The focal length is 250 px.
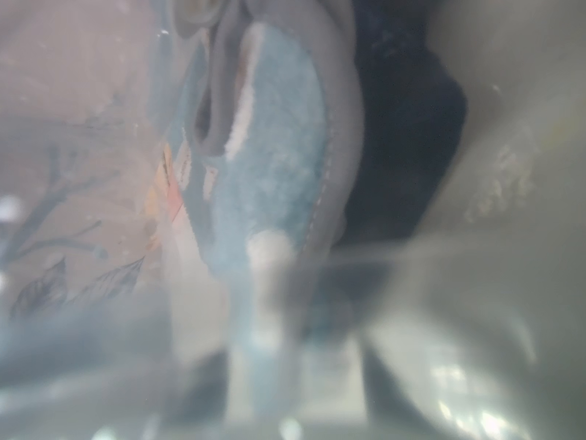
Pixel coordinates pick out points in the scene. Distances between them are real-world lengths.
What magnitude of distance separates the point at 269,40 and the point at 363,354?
0.132 metres

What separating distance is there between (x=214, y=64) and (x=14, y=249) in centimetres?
73.5

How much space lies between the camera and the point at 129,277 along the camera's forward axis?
623 millimetres

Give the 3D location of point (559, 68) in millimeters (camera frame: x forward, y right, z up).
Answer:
(68, 74, 39)

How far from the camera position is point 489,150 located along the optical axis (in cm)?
8.3

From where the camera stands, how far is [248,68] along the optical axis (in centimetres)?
8.3

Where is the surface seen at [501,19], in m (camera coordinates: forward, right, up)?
(0.076, 0.065, 0.058)

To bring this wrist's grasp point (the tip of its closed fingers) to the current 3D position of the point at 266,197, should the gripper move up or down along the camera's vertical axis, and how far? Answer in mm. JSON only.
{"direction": "up", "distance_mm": 58}

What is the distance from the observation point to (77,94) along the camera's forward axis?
1.846 ft

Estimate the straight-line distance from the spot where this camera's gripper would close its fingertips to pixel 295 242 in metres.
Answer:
0.042

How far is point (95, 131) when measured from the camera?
0.671 m

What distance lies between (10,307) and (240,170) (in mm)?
721

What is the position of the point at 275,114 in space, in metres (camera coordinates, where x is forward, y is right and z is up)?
(0.080, -0.006, 0.032)

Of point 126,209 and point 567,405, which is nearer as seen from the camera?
point 567,405

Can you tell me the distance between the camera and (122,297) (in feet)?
1.766

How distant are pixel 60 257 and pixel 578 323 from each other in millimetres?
797

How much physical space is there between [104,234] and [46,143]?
0.251 meters

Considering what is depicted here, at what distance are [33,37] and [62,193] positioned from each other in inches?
12.19

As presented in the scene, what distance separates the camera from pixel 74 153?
2.076 ft

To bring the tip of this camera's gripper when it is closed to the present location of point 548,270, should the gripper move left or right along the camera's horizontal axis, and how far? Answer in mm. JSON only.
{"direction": "right", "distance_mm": 77}

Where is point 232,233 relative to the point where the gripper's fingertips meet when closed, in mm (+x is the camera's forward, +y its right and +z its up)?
(13, -26, 44)

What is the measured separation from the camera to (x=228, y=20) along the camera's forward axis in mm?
81

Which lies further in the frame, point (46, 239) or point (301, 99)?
point (46, 239)

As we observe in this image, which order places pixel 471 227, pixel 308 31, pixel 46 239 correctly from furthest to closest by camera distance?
pixel 46 239 > pixel 471 227 > pixel 308 31

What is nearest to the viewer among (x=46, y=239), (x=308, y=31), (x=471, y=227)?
(x=308, y=31)

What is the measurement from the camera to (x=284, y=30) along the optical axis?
2.79 inches

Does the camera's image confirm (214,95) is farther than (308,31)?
Yes
